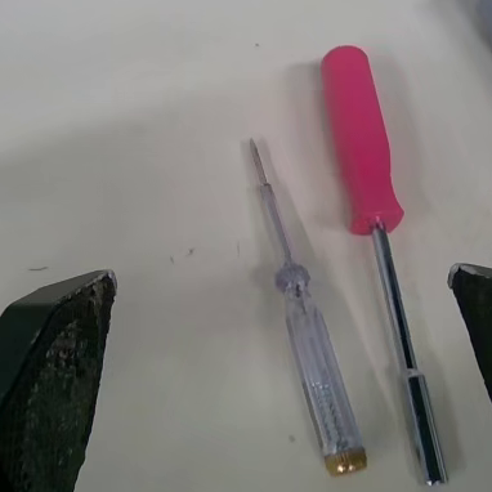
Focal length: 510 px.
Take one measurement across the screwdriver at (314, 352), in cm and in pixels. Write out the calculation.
Actual size ≈ 12.6 cm
Edge pixels: (252, 140), (349, 471)
Apparent size = √((349 − 252)² + (471 − 140)²) = 345 px
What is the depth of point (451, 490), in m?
0.15
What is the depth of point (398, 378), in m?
0.17
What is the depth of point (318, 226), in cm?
19.1
